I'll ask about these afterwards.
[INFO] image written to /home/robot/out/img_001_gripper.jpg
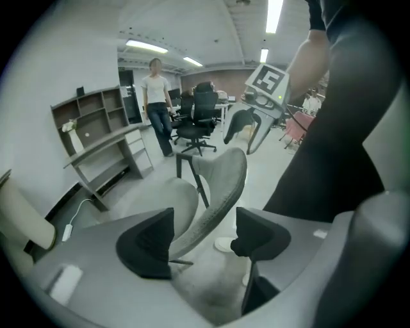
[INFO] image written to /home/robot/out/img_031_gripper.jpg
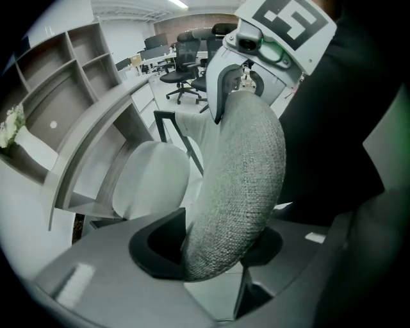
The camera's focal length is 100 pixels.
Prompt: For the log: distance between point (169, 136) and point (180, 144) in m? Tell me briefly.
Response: Between point (169, 136) and point (180, 144), the distance is 0.16 meters.

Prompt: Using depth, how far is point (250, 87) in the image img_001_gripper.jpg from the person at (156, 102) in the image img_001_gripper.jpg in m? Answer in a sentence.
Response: The segment joining point (250, 87) in the image img_001_gripper.jpg and the person at (156, 102) in the image img_001_gripper.jpg has a length of 1.88 meters.

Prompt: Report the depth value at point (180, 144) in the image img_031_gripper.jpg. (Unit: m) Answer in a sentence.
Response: Looking through the camera, point (180, 144) in the image img_031_gripper.jpg is about 1.16 meters away.

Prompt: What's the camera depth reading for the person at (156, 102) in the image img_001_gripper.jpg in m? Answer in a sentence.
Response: The distance from the camera to the person at (156, 102) in the image img_001_gripper.jpg is 1.47 meters.

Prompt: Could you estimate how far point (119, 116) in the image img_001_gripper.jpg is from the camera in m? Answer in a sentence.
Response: Measured from the camera, point (119, 116) in the image img_001_gripper.jpg is 1.11 meters away.

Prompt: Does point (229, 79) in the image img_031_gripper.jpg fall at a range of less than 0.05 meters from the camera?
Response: no

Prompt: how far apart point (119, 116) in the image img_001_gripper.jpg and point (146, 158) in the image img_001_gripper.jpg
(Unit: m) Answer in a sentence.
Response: The vector from point (119, 116) in the image img_001_gripper.jpg to point (146, 158) in the image img_001_gripper.jpg has a length of 0.80 meters.

